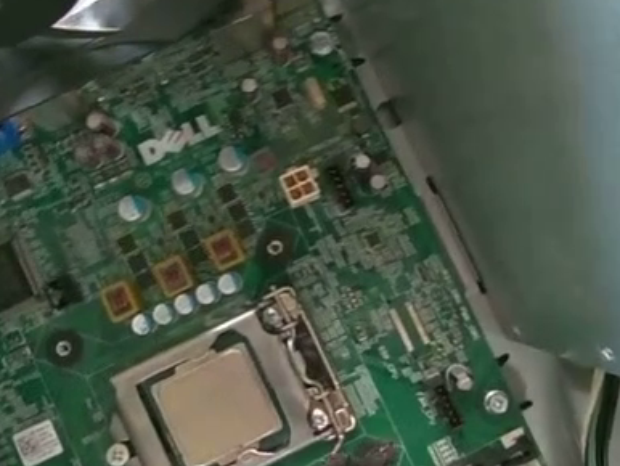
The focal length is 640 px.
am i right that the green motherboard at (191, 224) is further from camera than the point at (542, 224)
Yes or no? yes
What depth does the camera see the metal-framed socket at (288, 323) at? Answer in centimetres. 20.5 centimetres
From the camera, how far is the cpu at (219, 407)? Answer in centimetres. 20.1 centimetres
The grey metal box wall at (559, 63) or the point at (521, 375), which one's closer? the grey metal box wall at (559, 63)
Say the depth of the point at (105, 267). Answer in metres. 0.208 metres
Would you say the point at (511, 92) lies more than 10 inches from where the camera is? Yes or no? no
